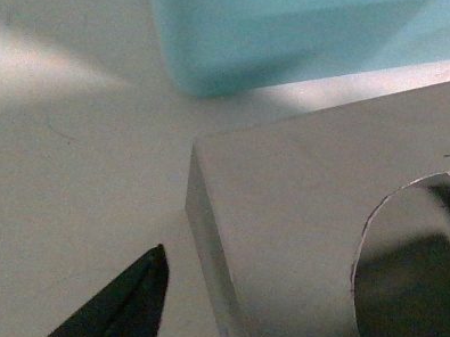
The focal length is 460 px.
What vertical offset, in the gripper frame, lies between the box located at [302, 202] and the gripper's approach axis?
up 20 mm
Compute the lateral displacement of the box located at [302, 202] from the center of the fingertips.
left 6 mm
